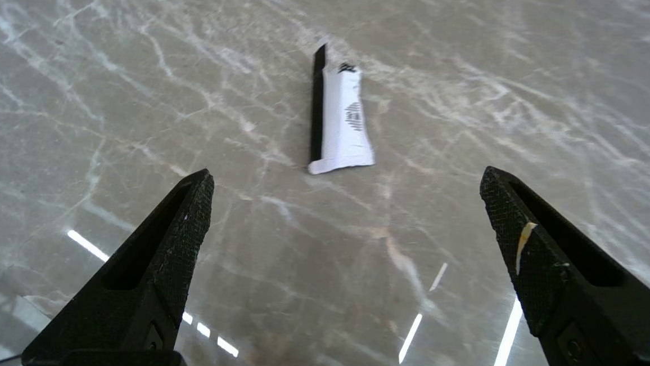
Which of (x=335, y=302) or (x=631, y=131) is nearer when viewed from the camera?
(x=335, y=302)

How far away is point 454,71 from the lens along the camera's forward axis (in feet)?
0.712

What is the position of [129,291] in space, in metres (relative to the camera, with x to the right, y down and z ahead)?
(-0.038, 0.021, 0.070)

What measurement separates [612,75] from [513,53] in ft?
0.235

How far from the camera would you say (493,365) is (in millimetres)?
141

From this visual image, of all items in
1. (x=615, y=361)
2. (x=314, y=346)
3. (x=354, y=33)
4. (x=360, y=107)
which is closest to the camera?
(x=615, y=361)

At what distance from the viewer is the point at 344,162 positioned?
0.167 m

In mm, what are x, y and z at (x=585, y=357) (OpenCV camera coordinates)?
(50, 33, 69)

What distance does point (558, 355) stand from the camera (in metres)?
0.077

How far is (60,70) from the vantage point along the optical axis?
171mm

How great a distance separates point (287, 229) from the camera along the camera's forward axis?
0.153 m

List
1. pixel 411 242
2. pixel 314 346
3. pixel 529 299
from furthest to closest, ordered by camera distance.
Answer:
pixel 411 242 > pixel 314 346 > pixel 529 299

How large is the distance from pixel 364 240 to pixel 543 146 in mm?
122

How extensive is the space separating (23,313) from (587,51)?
341mm

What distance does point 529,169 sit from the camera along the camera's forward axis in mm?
191

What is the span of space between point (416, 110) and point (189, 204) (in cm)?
14.1

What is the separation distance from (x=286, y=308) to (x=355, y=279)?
0.030 meters

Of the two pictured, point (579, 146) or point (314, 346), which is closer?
point (314, 346)

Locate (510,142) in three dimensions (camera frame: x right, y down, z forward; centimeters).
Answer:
(10.1, -2.2, 19.9)

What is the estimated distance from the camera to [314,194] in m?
0.163

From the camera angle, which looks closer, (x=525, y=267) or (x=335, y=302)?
(x=525, y=267)

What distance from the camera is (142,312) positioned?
6.8cm

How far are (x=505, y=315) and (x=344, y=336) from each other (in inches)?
2.77
